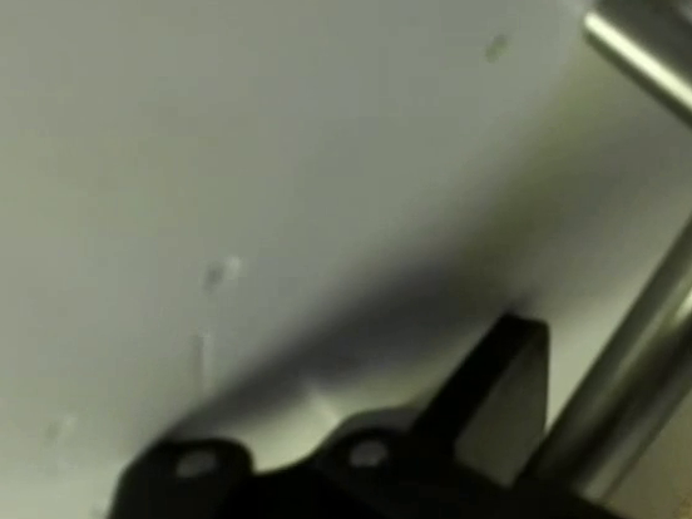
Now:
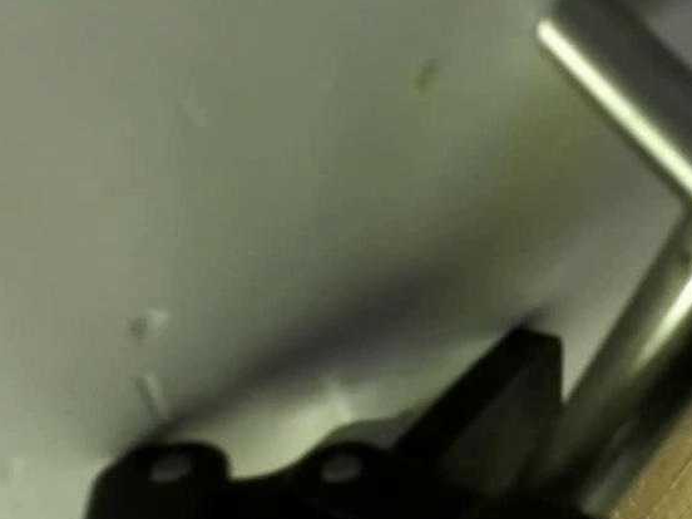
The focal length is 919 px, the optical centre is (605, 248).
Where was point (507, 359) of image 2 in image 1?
on the gripper
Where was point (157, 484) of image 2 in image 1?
on the gripper
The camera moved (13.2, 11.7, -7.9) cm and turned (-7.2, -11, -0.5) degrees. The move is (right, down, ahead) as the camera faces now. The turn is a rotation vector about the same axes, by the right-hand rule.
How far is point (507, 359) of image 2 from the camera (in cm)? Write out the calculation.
Same point in image 1: it moves with the camera, so can't triangulate
Estimated depth ≈ 13.6 cm
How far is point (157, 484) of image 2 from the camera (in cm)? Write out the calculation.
Same point in image 1: it moves with the camera, so can't triangulate
Estimated depth ≈ 10.2 cm
